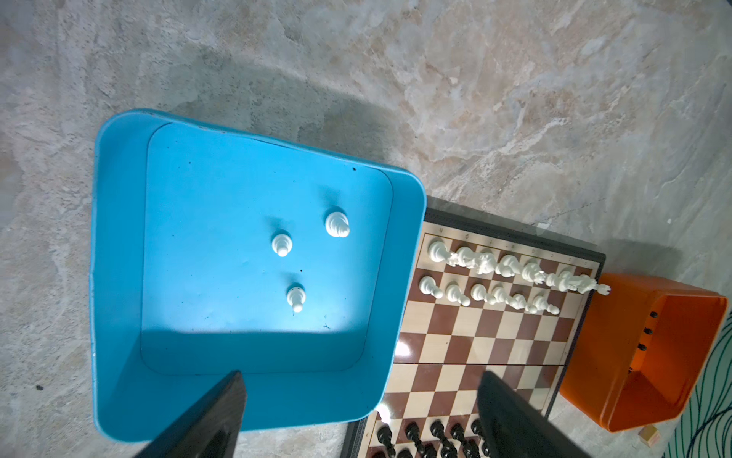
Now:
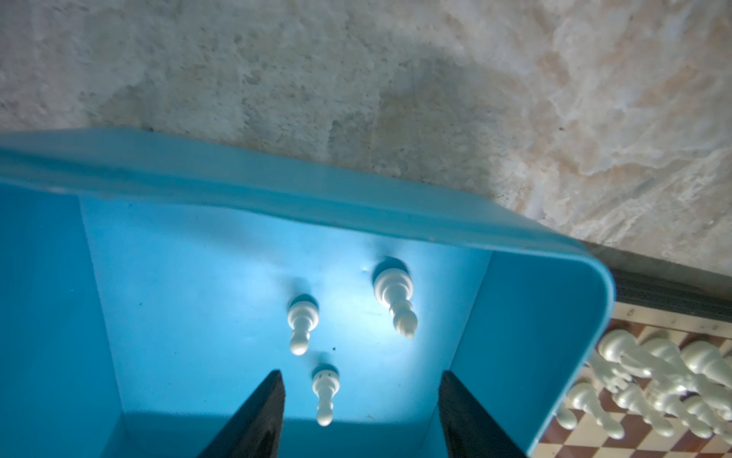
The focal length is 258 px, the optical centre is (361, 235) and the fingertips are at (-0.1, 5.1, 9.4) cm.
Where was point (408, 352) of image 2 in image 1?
[349, 272]
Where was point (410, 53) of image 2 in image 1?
[338, 96]
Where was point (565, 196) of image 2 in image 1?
[425, 172]
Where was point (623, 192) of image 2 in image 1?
[453, 171]
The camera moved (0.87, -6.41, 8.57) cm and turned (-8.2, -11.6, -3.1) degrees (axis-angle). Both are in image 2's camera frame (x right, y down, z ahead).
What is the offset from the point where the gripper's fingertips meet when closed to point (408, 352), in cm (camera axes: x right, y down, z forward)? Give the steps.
Match in image 1: (349, 272)
Lens distortion: small
Without the rotation = (349, 272) rotated by (8.2, 11.6, 3.1) degrees = (400, 236)
Shift in y = 236 - 352 = -116 px
Pixels from centre = 236 - 235 = 1 px
Depth = (focal length * move down - pixels from centre * move ahead) / shift = (258 * (-6.41) - 1 * 8.57) / (-116) = (-1653.78 - 8.57) / (-116) = -1662.35 / (-116) = 14.3 cm
Right of the camera: about 2.6 cm
Down from the camera: about 6.1 cm
From the fingertips = (right, down, depth) - fingertips = (2.6, 6.1, 14.3) - (-0.1, 5.1, 9.4) = (2.7, 1.0, 4.9) cm
Between the fingers? no
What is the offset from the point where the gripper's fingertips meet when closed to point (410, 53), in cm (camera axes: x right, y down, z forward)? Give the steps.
Match in image 1: (338, 96)
Lens distortion: small, but non-square pixels can throw off triangulation
Estimated depth: about 9.8 cm
Right of the camera: about 1.9 cm
Down from the camera: about -6.5 cm
From the fingertips = (right, down, depth) - fingertips = (1.9, -6.5, 9.8) - (-0.1, 5.1, 9.4) = (2.0, -11.6, 0.4) cm
Between the fingers? no
